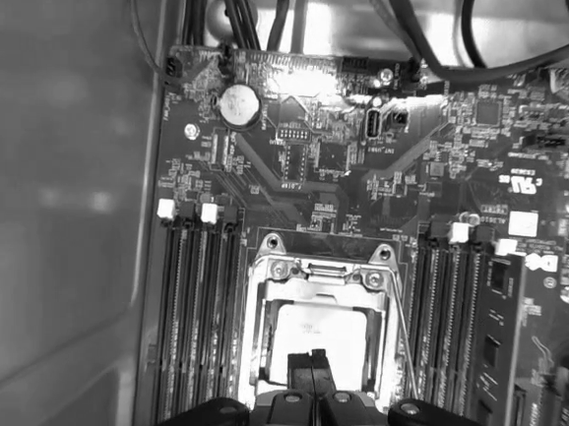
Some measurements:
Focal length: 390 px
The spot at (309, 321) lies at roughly 187 millimeters from the camera.
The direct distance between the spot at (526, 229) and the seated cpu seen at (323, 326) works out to 110 millimeters.
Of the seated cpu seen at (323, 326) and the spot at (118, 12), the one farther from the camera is the seated cpu seen at (323, 326).
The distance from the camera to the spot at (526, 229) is 190 millimeters.
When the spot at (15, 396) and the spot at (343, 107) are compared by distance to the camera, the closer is the spot at (15, 396).
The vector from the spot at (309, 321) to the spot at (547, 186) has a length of 134 millimeters.
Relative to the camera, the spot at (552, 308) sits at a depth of 190 millimeters.
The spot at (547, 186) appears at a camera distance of 190 millimeters.
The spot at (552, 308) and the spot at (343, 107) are 143 millimeters apart.
